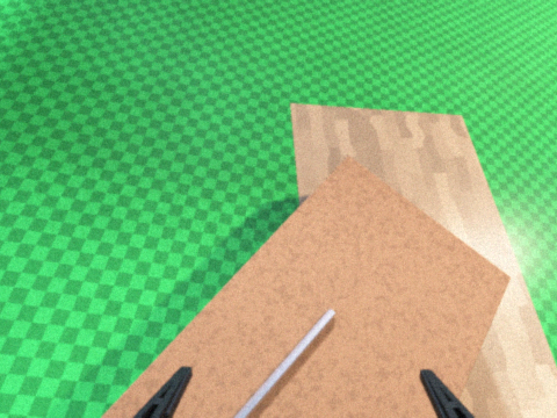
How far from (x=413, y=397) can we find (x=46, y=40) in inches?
17.59

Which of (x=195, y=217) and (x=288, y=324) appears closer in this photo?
(x=288, y=324)

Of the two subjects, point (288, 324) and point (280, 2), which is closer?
point (288, 324)

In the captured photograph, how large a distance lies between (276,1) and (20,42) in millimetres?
284

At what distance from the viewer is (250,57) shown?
14.76 inches

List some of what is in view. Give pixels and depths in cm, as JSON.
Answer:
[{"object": "box", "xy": [374, 332], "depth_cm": 19.7}]

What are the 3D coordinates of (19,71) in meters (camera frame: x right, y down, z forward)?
(-0.241, -0.128, 0.327)

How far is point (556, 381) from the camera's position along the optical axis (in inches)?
10.00

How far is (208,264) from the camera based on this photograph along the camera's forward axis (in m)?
0.266

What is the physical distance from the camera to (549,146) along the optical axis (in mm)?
375

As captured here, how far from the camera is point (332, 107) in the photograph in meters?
0.357

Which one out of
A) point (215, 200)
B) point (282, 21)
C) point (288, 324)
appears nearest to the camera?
point (288, 324)

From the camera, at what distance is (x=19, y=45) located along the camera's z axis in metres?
0.340

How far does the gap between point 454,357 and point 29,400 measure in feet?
0.871

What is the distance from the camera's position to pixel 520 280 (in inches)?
11.45

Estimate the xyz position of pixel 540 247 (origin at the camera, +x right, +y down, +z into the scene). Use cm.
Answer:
(26.4, 3.9, 31.0)

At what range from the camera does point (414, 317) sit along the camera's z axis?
20.3 centimetres
